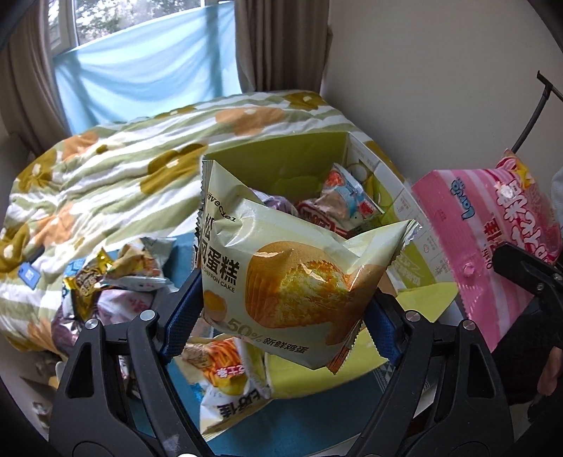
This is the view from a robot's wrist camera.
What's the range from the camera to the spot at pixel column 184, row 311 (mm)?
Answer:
about 76 millimeters
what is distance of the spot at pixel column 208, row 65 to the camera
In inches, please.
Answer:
about 42 inches
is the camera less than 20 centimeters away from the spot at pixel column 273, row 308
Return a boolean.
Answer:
true
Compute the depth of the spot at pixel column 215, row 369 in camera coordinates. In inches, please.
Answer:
about 7 inches
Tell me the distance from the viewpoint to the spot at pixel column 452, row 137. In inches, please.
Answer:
about 22 inches
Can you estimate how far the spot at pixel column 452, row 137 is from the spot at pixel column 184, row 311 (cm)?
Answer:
about 87 centimeters
